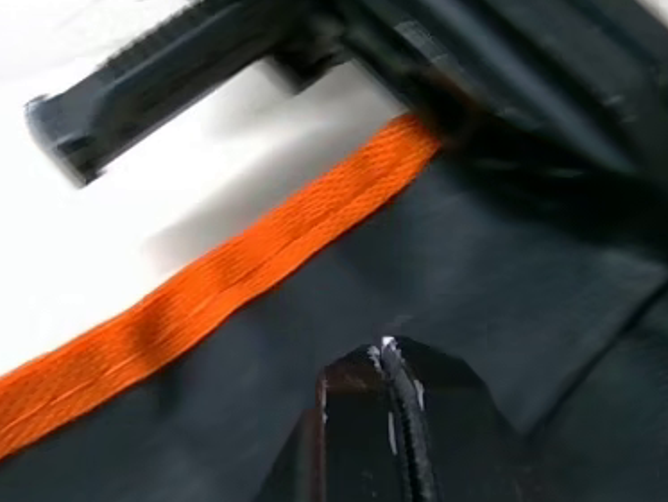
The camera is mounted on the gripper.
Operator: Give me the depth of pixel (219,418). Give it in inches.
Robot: Roughly 4.1 inches.
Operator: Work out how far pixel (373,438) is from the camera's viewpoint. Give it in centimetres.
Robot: Roughly 7.0 centimetres.
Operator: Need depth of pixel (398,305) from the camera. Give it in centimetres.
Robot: Roughly 11.2 centimetres.
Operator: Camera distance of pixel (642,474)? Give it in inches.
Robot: Roughly 3.6 inches.
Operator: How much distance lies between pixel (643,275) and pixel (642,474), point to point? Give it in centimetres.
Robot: Roughly 3.0 centimetres.
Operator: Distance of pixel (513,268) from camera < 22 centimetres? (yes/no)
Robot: Yes.
